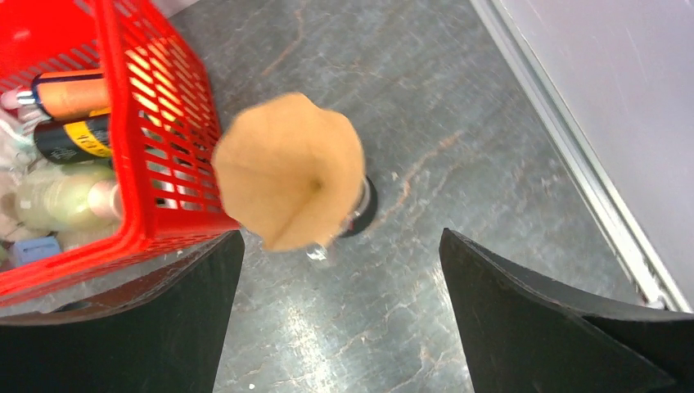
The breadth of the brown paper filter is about 109 millimeters.
